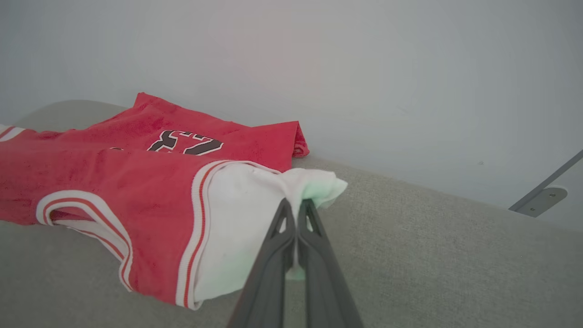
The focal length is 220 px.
Operator: distance camera the pale wall at (364, 68)
Use mm.
Robot: 331 millimeters
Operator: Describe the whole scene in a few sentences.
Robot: A red and white piece of sportswear with dark, white-edged lettering or numbering lies loosely spread on a grey surface. The dark jaws of a gripper reach in from the bottom and are at a white part of the fabric. A plain pale wall fills the background, with a metal bracket-like piece at the right edge.
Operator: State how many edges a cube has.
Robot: twelve
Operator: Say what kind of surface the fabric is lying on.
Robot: a plain grey, finely textured surface
Operator: what depth is pixel (115, 72) at
Use mm.
Robot: 482 millimeters
Operator: What's the range from the camera to the point at (114, 196)? Use mm.
Robot: 188 millimeters
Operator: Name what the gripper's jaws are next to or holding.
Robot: the white part of the red fabric
